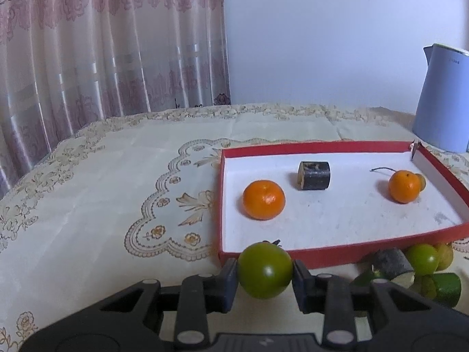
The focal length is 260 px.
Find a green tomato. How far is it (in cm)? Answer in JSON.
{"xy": [265, 265], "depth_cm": 13.1}
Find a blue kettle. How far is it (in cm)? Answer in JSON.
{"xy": [447, 122], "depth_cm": 41.6}
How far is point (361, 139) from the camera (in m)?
0.448
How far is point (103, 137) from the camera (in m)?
0.488
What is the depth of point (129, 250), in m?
0.236
